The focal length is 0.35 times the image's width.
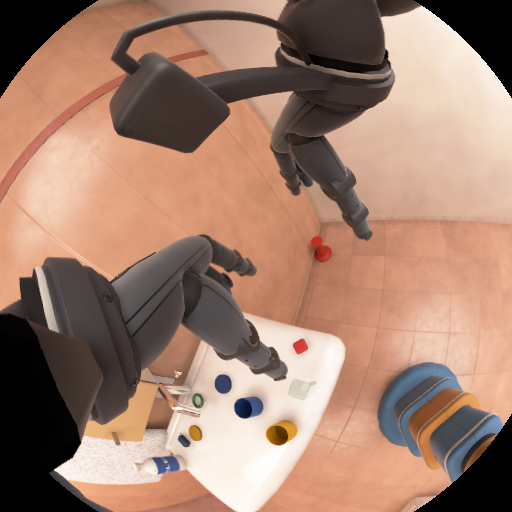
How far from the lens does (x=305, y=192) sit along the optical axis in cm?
154.5

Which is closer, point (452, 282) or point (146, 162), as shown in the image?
point (146, 162)

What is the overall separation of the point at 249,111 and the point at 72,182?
1.09m

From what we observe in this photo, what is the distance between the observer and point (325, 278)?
4.891 feet

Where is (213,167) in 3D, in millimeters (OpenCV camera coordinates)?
(-201, -418, 771)

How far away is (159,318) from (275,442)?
1.683 feet

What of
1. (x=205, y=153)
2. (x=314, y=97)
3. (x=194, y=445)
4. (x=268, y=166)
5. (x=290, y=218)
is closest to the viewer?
(x=314, y=97)

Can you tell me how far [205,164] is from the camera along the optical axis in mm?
734

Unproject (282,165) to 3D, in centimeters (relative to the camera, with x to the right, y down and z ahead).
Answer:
(2.9, -10.0, 18.1)

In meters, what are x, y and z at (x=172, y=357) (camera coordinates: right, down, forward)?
(-0.351, 0.426, 0.623)

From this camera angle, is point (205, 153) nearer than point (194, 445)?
No

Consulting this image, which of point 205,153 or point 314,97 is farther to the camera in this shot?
point 205,153

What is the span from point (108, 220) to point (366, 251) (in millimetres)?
1722

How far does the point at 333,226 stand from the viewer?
172.1cm

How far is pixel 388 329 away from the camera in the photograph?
970 millimetres

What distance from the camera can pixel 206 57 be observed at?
0.61 metres

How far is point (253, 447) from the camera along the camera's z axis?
322 millimetres

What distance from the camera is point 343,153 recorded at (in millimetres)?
1052

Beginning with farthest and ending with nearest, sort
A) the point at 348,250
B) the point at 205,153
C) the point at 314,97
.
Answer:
the point at 348,250 → the point at 205,153 → the point at 314,97

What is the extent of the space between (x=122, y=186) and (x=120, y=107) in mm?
659

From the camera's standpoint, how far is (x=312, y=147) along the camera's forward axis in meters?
0.10

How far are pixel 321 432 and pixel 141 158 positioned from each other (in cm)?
186.7

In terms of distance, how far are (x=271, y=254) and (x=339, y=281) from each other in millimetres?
692
